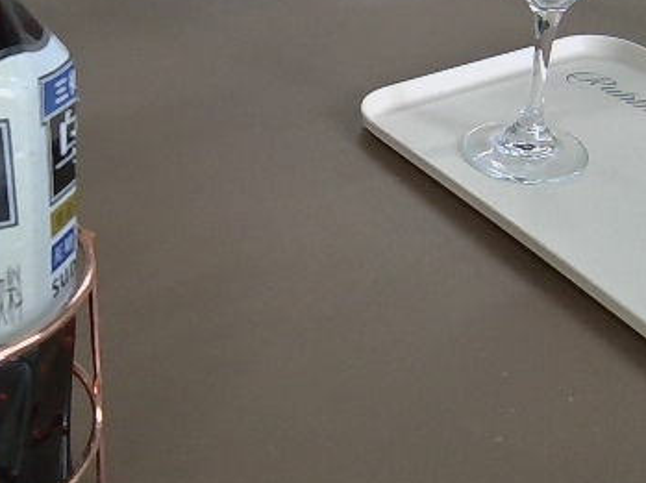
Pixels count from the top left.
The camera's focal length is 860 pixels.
the point at (348, 65) camera distance - 24.0 inches
the point at (524, 147) depth estimate - 19.6 inches
excess range of the point at (132, 193) relative to the point at (571, 350) - 3.6 inches
the point at (123, 19)/the point at (295, 99) closer to camera - the point at (295, 99)
the point at (517, 0) depth - 28.0 inches
